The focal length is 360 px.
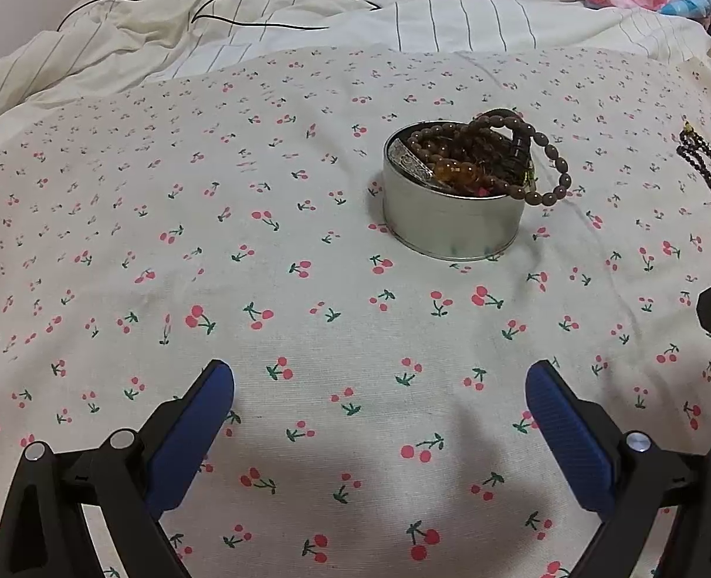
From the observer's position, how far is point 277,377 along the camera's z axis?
17.0 centimetres

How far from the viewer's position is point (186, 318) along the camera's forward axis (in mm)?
188

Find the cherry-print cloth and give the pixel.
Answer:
[263,291]

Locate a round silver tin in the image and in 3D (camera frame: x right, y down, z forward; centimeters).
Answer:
[453,223], at (5.5, -3.6, 19.6)

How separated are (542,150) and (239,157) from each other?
0.859 feet

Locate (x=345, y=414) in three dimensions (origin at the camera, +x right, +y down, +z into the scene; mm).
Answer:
(-5, 57, 158)

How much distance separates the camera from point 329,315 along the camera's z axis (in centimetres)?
18.2

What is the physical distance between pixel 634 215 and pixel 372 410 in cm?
23.2

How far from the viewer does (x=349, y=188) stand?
25.3 cm

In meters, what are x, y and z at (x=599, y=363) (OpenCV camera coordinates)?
(0.127, 0.042, 0.156)

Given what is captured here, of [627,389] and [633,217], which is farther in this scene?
[633,217]

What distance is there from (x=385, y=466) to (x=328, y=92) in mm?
339

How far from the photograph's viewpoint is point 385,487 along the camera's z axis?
0.447 feet

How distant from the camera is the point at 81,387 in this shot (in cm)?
16.6

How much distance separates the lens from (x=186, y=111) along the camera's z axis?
1.190 ft

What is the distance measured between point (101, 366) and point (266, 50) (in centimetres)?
47.2

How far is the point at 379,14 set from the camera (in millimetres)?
435

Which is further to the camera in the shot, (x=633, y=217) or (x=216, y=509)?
(x=633, y=217)

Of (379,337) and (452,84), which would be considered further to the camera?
(452,84)
